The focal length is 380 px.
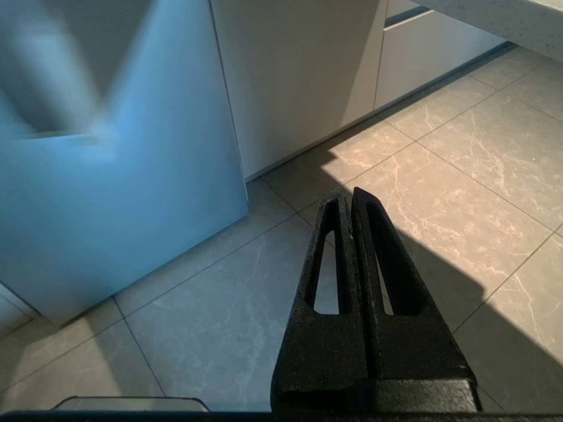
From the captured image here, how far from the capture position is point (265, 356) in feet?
3.164

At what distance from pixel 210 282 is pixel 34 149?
560 millimetres

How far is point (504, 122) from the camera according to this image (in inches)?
58.03

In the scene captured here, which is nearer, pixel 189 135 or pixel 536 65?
pixel 189 135

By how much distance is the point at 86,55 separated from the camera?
0.690m

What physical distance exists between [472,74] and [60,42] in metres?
1.700

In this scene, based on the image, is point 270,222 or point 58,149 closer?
point 58,149

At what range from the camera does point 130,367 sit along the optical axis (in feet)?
3.226

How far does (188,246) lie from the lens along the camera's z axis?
115.7cm

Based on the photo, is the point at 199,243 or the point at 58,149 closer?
the point at 58,149

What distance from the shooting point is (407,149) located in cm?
141.4

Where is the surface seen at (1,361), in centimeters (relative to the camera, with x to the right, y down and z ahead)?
(-70.8, 38.5, 102.6)

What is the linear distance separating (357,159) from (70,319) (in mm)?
1034

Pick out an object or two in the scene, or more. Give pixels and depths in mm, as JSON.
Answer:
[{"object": "floor tiles", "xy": [503, 176], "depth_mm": 1279}]

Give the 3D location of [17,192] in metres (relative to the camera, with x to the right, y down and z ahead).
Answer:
(-0.500, -0.035, 0.768)

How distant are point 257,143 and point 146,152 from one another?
1.268 feet

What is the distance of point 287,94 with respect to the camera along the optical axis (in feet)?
3.707

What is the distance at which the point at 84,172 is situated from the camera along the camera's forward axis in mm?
818
